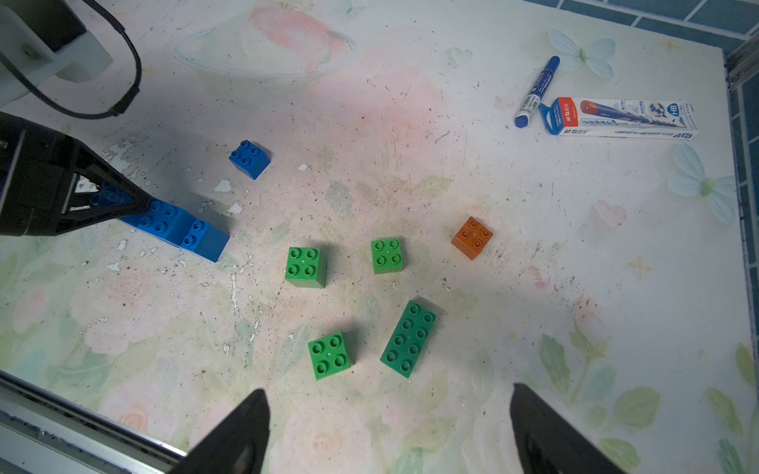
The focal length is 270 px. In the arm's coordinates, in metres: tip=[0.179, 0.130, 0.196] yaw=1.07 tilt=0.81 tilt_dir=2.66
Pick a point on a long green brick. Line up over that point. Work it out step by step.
Long green brick: pixel (409, 338)
Going straight down, the gripper lands at: (386, 366)
Error right in the image ≈ 0.023 m
Error up in the image ≈ 0.024 m
Image right, in the arm's axes = (cos(yaw), sin(yaw)) = (cos(1.07), sin(1.07)) = (0.480, 0.877)
Image up, in the arm's axes = (-sin(yaw), cos(yaw)) = (-0.877, 0.480)
Move = error right · image right + error up · image up = 0.023 · (0.480, 0.877) + 0.024 · (-0.877, 0.480) = (-0.010, 0.032) m
Goal = tip + move = (0.179, 0.130) + (-0.010, 0.032) = (0.169, 0.162) m
Distance to move = √((-0.010)² + 0.032²) = 0.034 m
Already lined up (within 0.02 m)? 0.034 ≥ 0.02, so no
